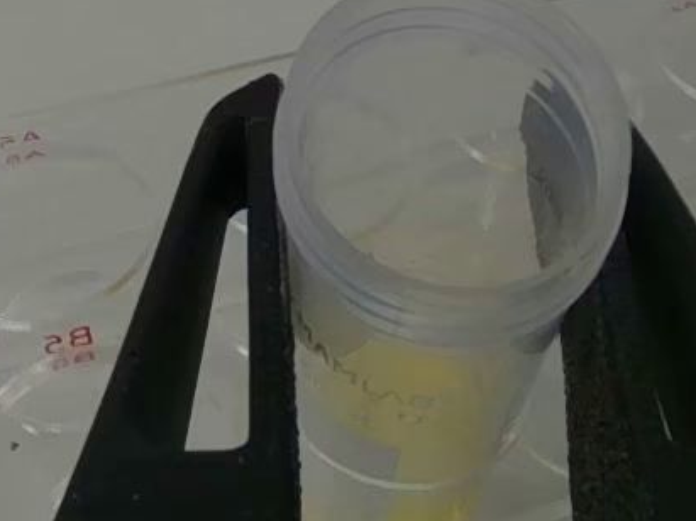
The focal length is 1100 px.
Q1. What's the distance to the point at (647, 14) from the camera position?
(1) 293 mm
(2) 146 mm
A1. (1)

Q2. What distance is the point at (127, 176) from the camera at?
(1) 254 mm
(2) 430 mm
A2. (1)

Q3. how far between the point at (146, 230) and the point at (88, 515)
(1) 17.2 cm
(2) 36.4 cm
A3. (1)

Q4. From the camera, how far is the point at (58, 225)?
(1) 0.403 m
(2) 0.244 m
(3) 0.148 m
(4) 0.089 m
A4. (2)

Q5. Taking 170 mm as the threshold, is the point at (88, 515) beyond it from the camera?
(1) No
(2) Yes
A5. (1)

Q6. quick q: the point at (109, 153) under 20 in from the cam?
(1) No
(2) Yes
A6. (2)

